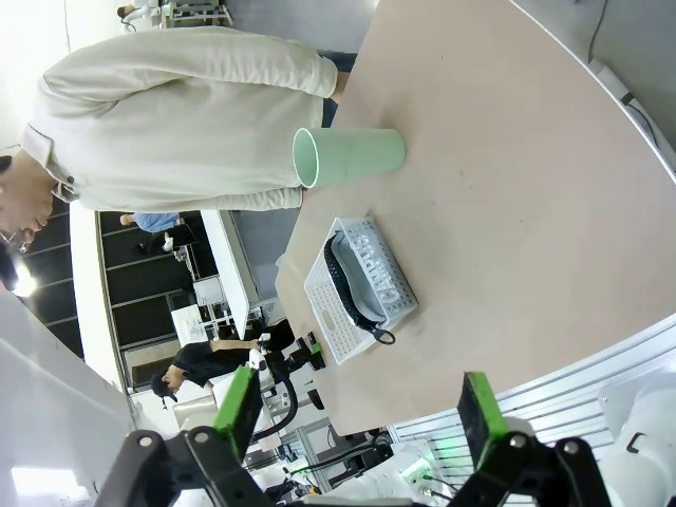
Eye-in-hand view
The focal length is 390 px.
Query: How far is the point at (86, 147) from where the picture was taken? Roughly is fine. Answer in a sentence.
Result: In this image, the depth of the point at (86, 147) is roughly 0.60 meters.
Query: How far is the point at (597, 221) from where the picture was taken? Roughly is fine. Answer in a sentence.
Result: In this image, the depth of the point at (597, 221) is roughly 0.33 meters.
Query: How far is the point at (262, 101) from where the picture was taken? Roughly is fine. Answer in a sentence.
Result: In this image, the depth of the point at (262, 101) is roughly 0.71 meters.
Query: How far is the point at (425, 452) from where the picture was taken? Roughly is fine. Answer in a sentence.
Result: In this image, the depth of the point at (425, 452) is roughly 0.76 meters.
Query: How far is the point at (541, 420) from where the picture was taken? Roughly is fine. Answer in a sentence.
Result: In this image, the depth of the point at (541, 420) is roughly 0.52 meters.
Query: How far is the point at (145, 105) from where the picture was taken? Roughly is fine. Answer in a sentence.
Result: In this image, the depth of the point at (145, 105) is roughly 0.61 meters.
